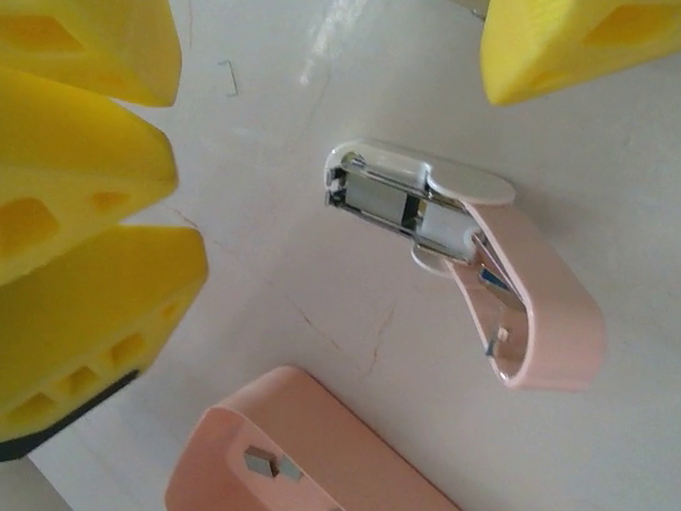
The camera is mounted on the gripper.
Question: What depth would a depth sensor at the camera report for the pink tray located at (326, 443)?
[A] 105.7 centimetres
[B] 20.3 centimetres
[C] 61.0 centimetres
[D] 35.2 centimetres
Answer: B

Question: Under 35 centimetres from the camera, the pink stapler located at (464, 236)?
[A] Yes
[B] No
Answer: A

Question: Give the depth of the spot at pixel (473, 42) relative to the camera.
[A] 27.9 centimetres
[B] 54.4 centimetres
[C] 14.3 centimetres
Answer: C

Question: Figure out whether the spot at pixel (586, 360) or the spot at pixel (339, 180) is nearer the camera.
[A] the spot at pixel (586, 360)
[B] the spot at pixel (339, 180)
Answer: A

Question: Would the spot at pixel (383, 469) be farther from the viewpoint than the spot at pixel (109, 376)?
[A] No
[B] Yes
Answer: B

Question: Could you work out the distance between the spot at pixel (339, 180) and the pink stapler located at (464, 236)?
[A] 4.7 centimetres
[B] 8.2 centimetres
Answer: A

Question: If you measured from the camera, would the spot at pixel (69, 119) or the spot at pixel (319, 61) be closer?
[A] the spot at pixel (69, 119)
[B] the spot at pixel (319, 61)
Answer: A

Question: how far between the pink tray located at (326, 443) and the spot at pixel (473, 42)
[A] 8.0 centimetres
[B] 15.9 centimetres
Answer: B

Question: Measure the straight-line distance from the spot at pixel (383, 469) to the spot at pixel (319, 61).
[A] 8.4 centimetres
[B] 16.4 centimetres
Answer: B

